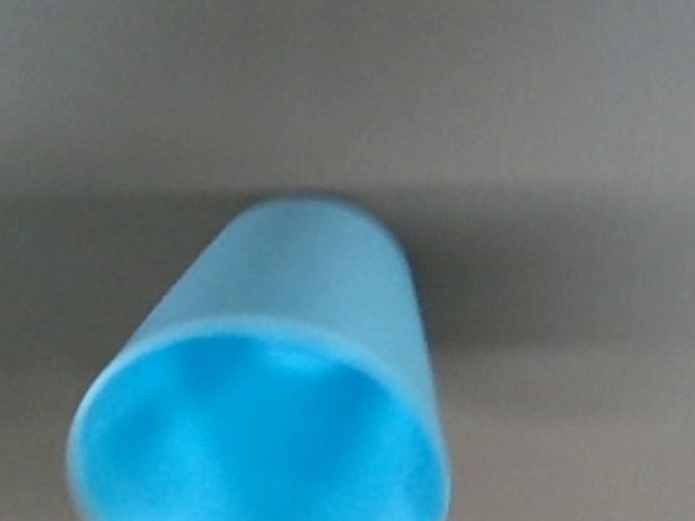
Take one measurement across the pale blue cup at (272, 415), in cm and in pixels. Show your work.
Physical size ≈ 7.4 cm
Edges: (67, 452), (433, 387)
Size in pixels = √((433 − 67)² + (452 − 387)²) = 372 px
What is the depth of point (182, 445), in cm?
21.7
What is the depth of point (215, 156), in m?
0.234
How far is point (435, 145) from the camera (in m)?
0.229
